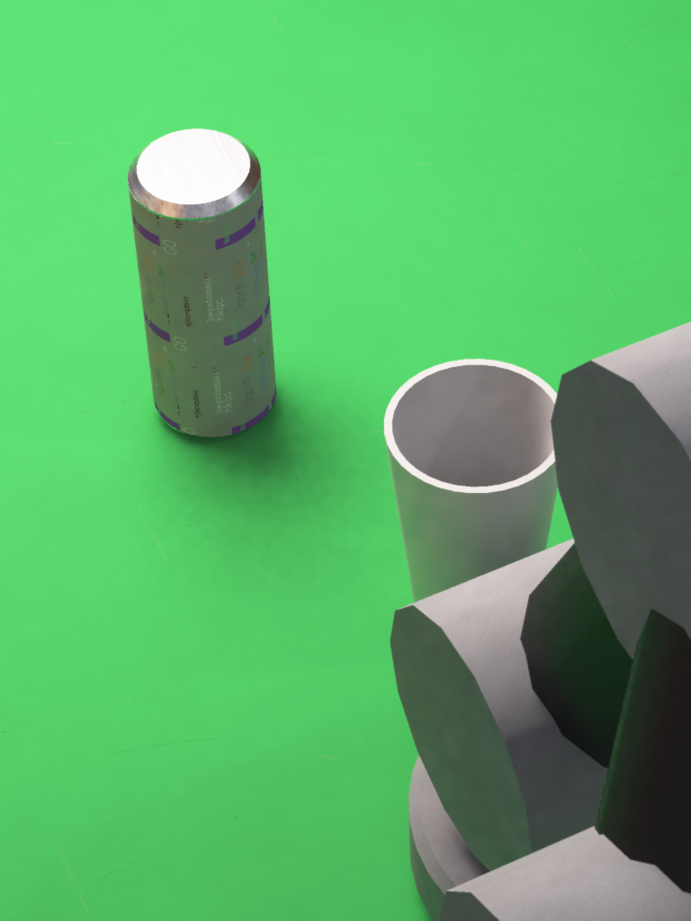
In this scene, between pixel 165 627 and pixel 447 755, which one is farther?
pixel 165 627

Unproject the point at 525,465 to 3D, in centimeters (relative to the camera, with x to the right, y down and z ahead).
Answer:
(7.0, 0.2, 107.5)

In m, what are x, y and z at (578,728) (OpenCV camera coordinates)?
(0.074, 0.086, 0.882)

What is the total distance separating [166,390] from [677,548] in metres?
0.490

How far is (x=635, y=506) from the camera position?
716 mm

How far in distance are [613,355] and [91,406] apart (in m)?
0.516

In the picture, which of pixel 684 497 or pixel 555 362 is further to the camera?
pixel 555 362

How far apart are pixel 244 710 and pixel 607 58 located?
1.402 ft

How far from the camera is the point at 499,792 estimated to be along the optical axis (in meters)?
0.915

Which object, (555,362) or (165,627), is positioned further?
(555,362)

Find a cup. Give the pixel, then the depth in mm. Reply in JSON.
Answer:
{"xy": [471, 447], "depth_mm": 1081}

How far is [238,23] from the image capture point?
4.487 ft

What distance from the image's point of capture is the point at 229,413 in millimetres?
1162

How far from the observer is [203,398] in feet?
3.786

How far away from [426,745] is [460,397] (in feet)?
0.502

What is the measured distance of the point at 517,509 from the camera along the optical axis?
102.2 cm

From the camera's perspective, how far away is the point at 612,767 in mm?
743

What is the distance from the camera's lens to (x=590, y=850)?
0.731m
